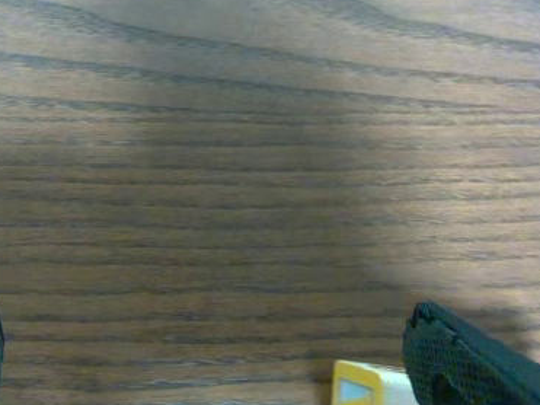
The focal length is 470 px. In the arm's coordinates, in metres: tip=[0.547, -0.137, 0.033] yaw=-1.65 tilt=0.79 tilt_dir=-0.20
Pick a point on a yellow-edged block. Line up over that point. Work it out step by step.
Yellow-edged block: at (363, 391)
Going straight down, the gripper lands at: (184, 324)
Gap right in the picture: about 0.042 m
Gap up in the picture: about -0.015 m
Picture right, in the arm's axes = (cos(yaw), sin(yaw)) = (cos(-1.65), sin(-1.65)) = (-0.079, -0.997)
Picture up, in the arm's axes = (-sin(yaw), cos(yaw)) = (0.997, -0.079)
Move = gap right * picture right + gap up * picture up = 0.042 * (-0.079, -0.997) + (-0.015) * (0.997, -0.079) = (-0.018, -0.041) m
New position = tip + move = (0.547, -0.137) + (-0.018, -0.041) = (0.529, -0.178) m
Distance to move = sqrt((-0.018)^2 + (-0.041)^2) = 0.045 m
Lined up already (within 0.02 m)? 0.045 >= 0.02, so no
